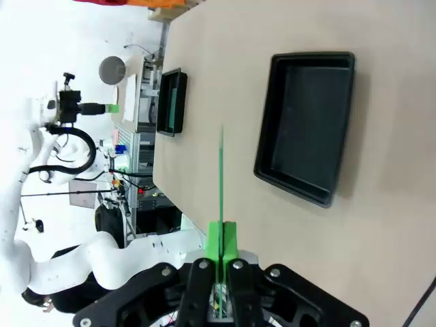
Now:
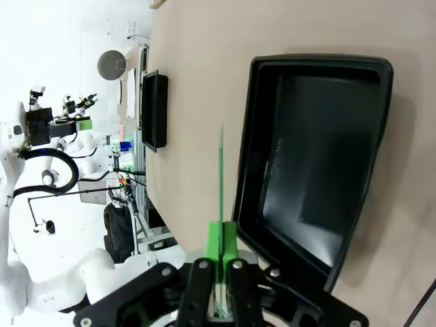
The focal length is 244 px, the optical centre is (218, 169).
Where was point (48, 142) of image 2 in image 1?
[75, 120]
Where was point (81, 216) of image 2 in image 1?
[69, 219]
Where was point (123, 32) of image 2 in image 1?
[121, 41]
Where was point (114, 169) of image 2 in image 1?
[110, 170]
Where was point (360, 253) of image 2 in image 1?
[347, 172]
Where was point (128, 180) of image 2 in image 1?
[121, 181]
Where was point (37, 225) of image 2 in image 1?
[26, 223]
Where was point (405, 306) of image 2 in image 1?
[384, 203]
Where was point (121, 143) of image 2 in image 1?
[116, 146]
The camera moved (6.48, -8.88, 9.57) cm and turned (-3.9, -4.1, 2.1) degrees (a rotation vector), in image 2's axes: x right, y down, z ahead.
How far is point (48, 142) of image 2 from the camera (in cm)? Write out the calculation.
Match in image 1: (75, 120)
Lens distortion: too large to triangulate
Estimated depth ~ 48.8 cm
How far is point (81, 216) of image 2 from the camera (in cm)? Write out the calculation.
Match in image 1: (69, 219)
Lens distortion: too large to triangulate
Estimated depth ~ 273.5 cm
